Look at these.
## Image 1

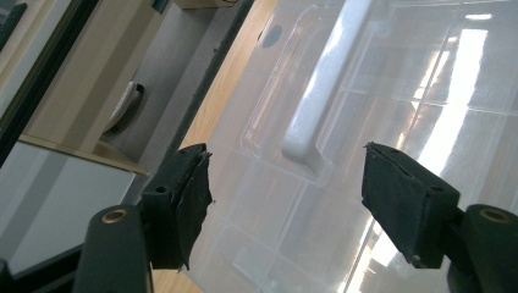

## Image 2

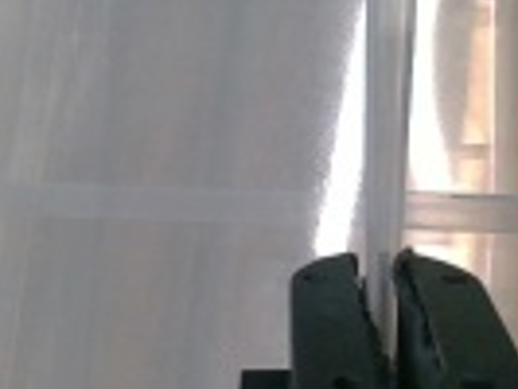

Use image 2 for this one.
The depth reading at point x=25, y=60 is 22.6 cm.
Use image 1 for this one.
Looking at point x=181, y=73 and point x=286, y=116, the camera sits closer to point x=286, y=116.
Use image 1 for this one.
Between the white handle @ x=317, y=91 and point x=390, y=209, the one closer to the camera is point x=390, y=209.
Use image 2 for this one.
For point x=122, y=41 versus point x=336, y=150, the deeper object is point x=122, y=41.
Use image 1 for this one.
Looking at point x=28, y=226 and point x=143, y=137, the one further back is point x=143, y=137.
